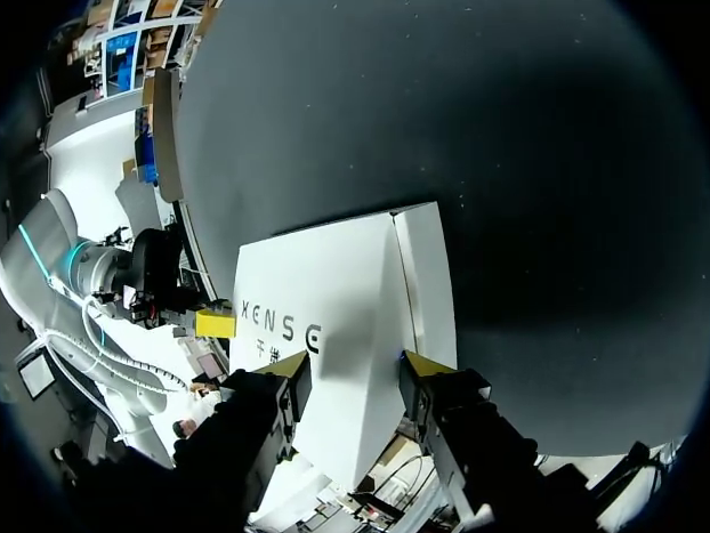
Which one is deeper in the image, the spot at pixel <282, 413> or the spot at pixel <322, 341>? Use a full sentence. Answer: Of the spot at pixel <322, 341> and the spot at pixel <282, 413>, the more remote from the camera is the spot at pixel <322, 341>.
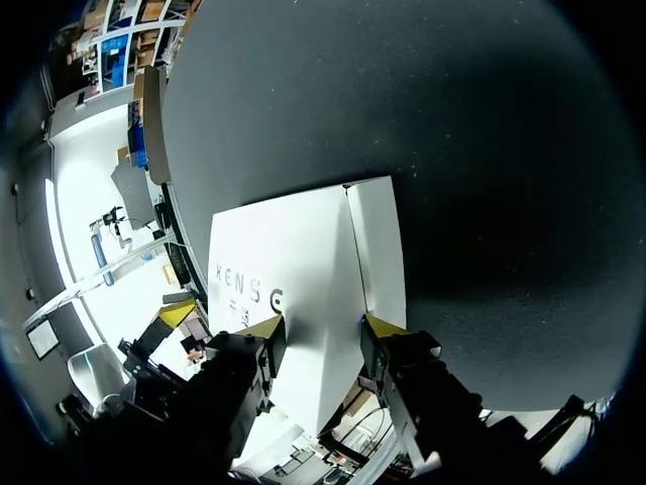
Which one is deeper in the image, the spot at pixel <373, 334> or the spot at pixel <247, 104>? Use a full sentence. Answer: Of the spot at pixel <247, 104> and the spot at pixel <373, 334>, the more remote from the camera is the spot at pixel <247, 104>.
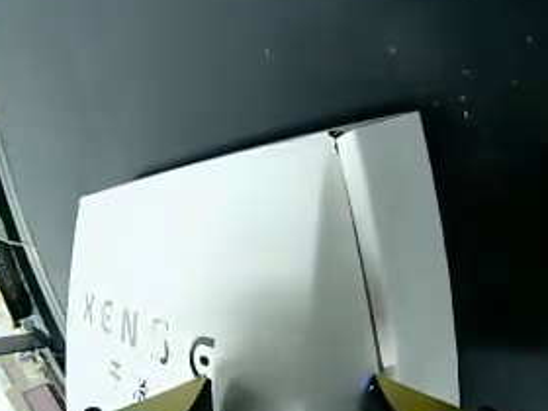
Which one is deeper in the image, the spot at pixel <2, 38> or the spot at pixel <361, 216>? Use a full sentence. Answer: Of the spot at pixel <361, 216> and the spot at pixel <2, 38>, the more remote from the camera is the spot at pixel <2, 38>.
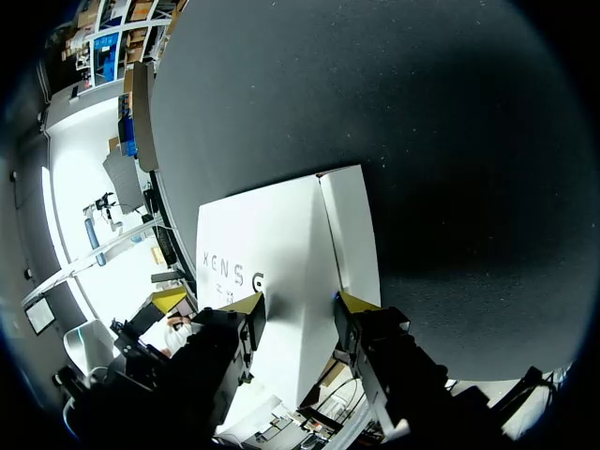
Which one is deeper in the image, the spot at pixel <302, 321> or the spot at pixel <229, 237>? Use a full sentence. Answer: Of the spot at pixel <229, 237> and the spot at pixel <302, 321>, the more remote from the camera is the spot at pixel <229, 237>.
